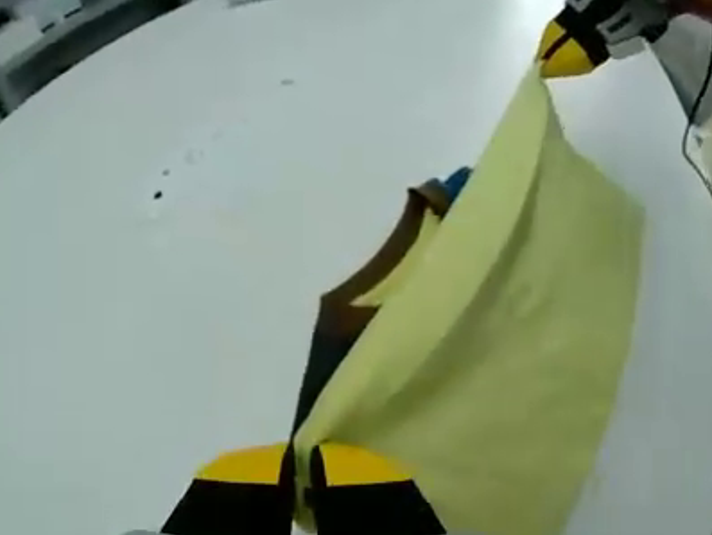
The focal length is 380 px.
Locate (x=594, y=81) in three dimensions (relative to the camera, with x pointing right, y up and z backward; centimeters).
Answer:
(40.9, 30.6, -49.1)

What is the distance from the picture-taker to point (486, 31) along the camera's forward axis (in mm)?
578

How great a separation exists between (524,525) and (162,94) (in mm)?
598

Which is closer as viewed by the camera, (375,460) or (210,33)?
(375,460)

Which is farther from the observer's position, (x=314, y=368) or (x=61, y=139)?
(x=61, y=139)

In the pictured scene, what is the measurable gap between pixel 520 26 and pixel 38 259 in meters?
0.889

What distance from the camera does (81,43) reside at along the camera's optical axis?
5.185ft

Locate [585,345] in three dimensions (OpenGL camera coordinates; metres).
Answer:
(0.156, -0.051, -0.220)

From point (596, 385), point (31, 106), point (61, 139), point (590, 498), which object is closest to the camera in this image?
point (590, 498)

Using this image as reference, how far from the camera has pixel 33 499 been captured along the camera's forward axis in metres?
0.154

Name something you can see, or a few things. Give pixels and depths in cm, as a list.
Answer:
- white table (90, 291): 25.6 cm
- pale yellow garment (504, 345): 21.4 cm

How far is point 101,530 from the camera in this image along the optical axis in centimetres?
15.4

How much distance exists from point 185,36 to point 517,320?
0.728m

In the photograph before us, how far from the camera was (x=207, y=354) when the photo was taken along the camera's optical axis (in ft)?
0.757

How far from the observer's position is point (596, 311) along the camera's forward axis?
0.236 meters

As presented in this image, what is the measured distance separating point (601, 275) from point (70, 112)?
71.2cm

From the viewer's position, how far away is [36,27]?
3.276 ft

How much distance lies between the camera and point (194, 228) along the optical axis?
0.293m
